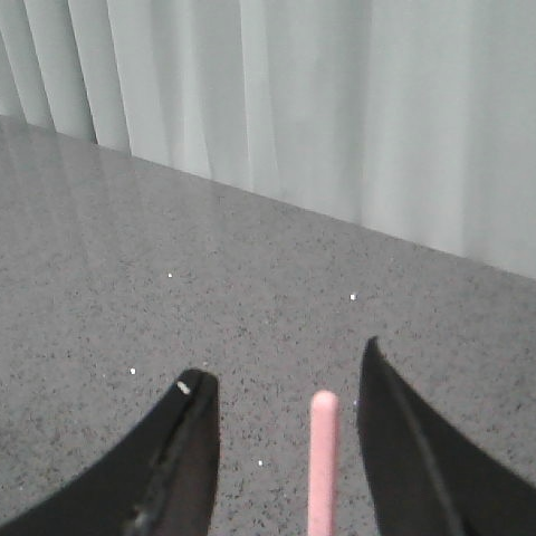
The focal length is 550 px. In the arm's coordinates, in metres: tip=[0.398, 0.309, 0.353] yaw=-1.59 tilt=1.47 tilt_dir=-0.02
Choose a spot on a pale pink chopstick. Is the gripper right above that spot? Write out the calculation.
Pale pink chopstick: pixel (324, 407)
Where the gripper would land: below the image
Error right in the image: about 0.009 m
Error up in the image: about 0.040 m
Image right, in the arm's axes = (cos(yaw), sin(yaw)) = (cos(-1.59), sin(-1.59)) = (-0.019, -1.000)
Image up, in the arm's axes = (-sin(yaw), cos(yaw)) = (1.000, -0.019)
Move = error right * image right + error up * image up = 0.009 * (-0.019, -1.000) + 0.040 * (1.000, -0.019) = (0.040, -0.010) m
New position = tip + move = (0.398, 0.309) + (0.040, -0.010) = (0.438, 0.299) m
Length of the move = sqrt(0.040^2 + (-0.010)^2) = 0.041 m
Lined up (within 0.02 m)? 0.041 >= 0.02, so no
